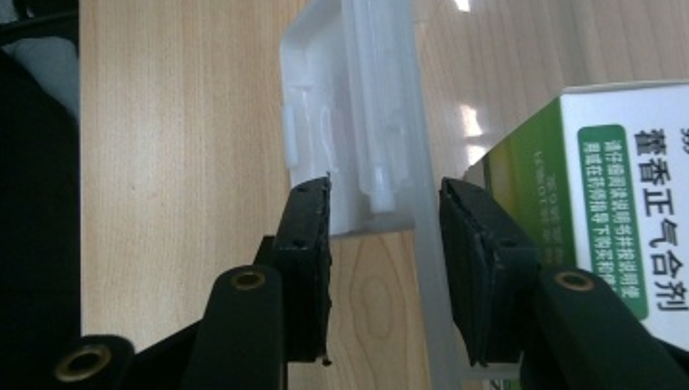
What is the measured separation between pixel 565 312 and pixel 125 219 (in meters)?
0.182

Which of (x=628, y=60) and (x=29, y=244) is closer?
(x=628, y=60)

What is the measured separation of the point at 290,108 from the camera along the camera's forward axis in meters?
0.132

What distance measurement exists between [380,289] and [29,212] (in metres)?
0.213

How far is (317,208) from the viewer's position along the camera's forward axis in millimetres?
88

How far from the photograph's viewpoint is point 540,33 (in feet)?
0.587

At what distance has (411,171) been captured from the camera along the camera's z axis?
0.081m

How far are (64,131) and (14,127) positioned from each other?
0.027 m

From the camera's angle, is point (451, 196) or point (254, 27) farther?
point (254, 27)

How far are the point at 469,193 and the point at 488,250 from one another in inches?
0.90

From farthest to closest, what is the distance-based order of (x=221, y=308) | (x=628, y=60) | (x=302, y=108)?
(x=628, y=60) → (x=302, y=108) → (x=221, y=308)

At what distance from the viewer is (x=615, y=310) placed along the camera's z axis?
0.061 metres

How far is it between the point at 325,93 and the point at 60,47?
12.07 inches

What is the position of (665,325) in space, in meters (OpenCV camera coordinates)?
(0.057, 0.023, 0.074)

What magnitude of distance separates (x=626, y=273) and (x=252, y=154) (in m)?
0.148

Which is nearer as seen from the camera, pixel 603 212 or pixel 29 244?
pixel 603 212

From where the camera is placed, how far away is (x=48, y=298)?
0.244 meters

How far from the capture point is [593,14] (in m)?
0.177

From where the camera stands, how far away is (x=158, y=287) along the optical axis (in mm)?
183

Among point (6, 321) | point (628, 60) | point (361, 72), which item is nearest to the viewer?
point (361, 72)

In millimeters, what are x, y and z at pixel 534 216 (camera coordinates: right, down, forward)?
(40, 4, 88)

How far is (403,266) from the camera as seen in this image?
0.174m

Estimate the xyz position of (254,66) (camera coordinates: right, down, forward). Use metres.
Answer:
(-0.041, -0.059, 0.191)
